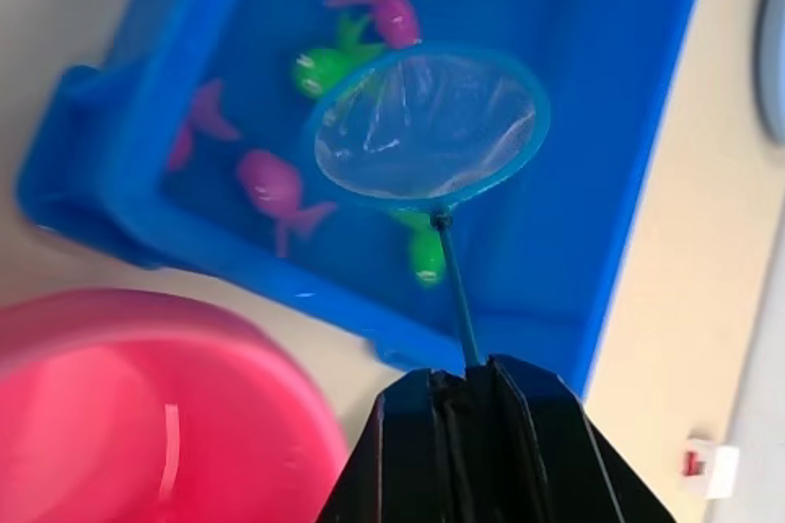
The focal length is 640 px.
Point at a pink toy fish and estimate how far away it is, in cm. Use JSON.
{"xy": [272, 181], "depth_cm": 19.9}
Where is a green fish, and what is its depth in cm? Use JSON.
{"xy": [320, 67], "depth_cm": 20.7}
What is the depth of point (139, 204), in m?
0.129
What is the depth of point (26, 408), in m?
0.167
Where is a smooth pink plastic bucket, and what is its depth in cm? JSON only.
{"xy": [124, 461], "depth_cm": 18.6}
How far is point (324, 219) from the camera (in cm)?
22.4
